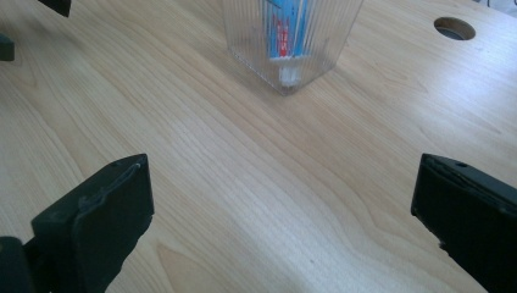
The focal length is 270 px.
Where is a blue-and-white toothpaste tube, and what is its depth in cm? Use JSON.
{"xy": [289, 51], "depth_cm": 22.9}
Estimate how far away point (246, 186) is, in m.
0.211
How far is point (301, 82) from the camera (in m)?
0.260
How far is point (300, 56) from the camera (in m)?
0.232
